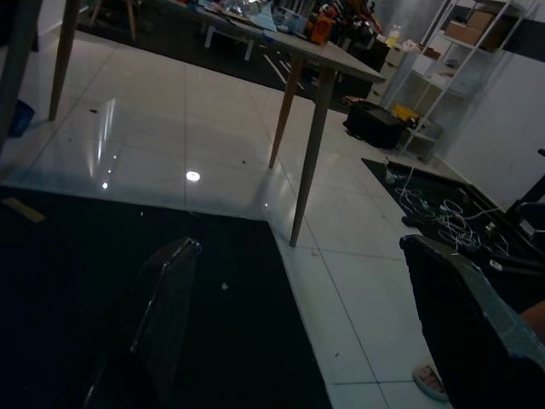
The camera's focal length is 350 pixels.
Judging by eye, the spot at pixel <326, 334> is 3 feet from the camera.
The camera's distance to the spot at pixel <289, 31> comes out to 4 feet.
In camera coordinates, the spot at pixel <290, 224> has a depth of 5 feet.
The spot at pixel <290, 224> lies at a distance from the spot at pixel <299, 367> of about 2 feet.
